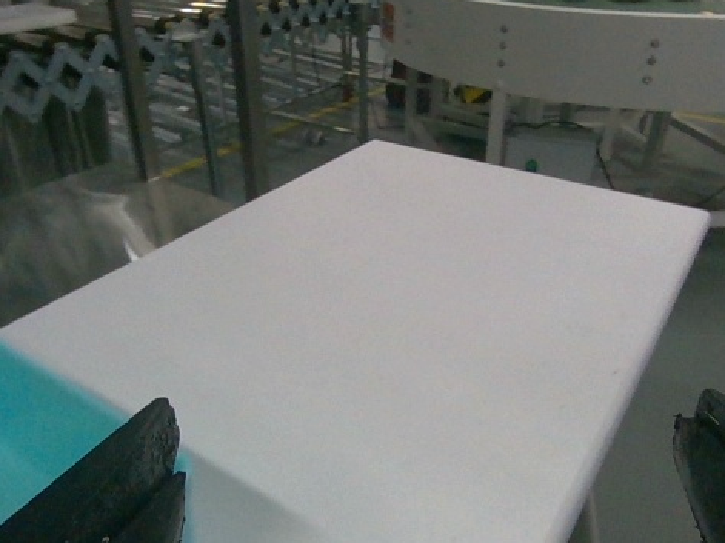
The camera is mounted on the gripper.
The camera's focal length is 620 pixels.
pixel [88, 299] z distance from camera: 0.602 m
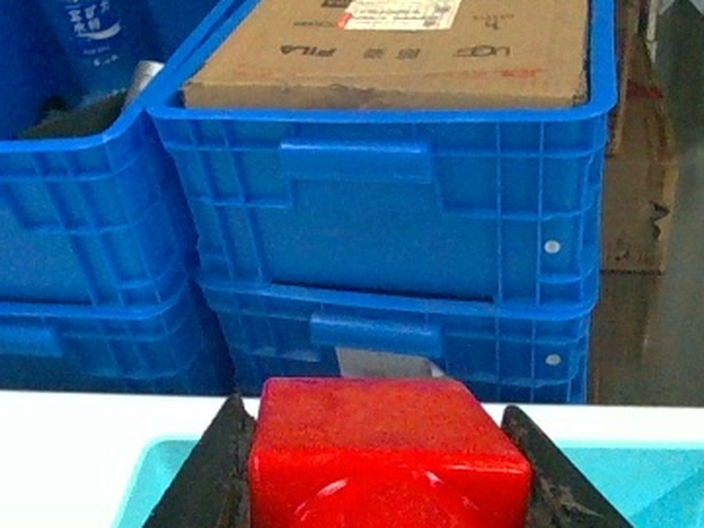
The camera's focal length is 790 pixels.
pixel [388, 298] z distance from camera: 0.604 m
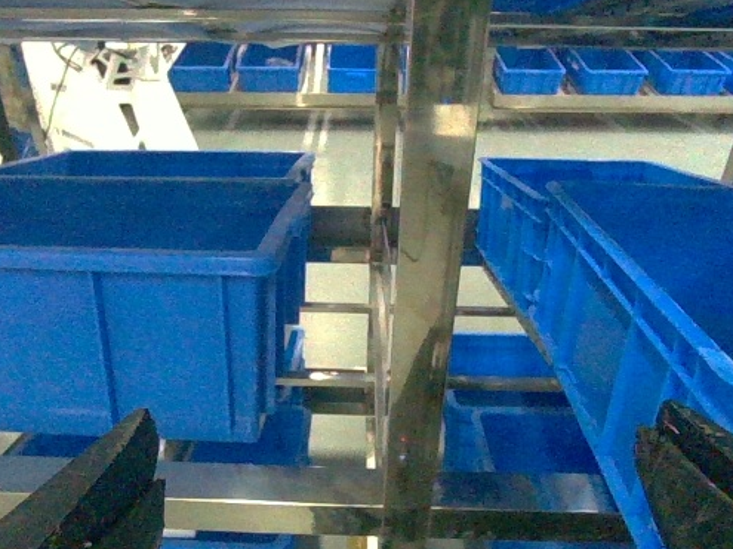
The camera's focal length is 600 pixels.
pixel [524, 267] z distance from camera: 0.801 m
